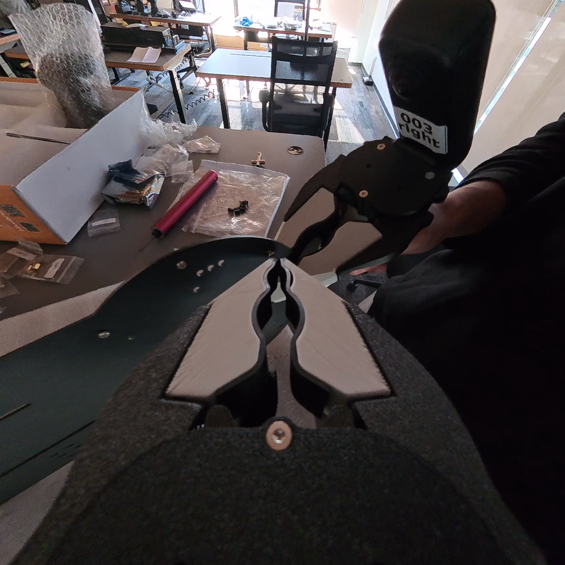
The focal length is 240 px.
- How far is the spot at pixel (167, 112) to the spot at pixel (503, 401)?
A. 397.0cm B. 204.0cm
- A
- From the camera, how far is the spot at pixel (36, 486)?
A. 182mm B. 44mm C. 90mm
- A
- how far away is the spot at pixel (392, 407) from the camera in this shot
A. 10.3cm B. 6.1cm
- B
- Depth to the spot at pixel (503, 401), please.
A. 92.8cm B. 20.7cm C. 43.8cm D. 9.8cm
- B
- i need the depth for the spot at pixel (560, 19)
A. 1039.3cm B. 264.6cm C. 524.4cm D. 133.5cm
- D
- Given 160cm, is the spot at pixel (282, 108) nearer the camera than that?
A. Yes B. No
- B
